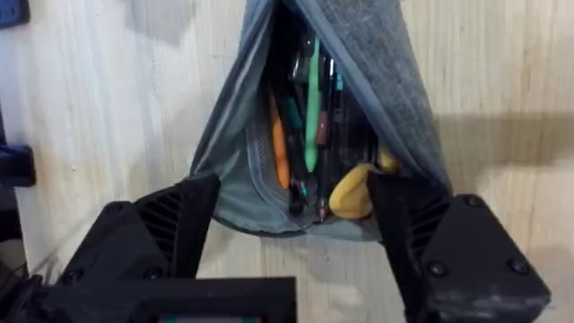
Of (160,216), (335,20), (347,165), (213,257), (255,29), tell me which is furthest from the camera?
(213,257)

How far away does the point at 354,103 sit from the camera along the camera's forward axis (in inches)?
8.30

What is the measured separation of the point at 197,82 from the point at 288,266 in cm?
17.6

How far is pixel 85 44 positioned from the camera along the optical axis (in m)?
0.32

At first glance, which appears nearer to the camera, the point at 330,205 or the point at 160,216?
the point at 160,216

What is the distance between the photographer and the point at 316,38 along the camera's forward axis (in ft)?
0.69

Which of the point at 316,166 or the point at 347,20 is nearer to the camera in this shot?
the point at 347,20

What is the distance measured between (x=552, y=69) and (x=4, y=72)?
0.51 meters

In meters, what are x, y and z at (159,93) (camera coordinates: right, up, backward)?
(-0.120, 0.057, -0.299)

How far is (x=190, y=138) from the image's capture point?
295 mm

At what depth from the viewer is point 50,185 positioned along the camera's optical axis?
0.36m

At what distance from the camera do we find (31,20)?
33.7 centimetres

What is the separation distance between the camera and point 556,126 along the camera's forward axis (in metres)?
0.20

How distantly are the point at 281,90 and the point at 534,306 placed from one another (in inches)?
7.18

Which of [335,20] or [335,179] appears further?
[335,179]

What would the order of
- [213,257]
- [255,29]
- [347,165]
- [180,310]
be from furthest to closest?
[213,257]
[347,165]
[255,29]
[180,310]

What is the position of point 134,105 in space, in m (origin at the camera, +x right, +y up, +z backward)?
(-0.147, 0.049, -0.310)

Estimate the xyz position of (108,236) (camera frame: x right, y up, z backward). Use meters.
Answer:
(-0.071, -0.031, -0.128)

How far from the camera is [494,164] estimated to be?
8.59 inches

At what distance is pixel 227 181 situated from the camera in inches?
9.02

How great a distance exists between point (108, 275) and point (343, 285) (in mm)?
198

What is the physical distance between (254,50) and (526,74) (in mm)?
171
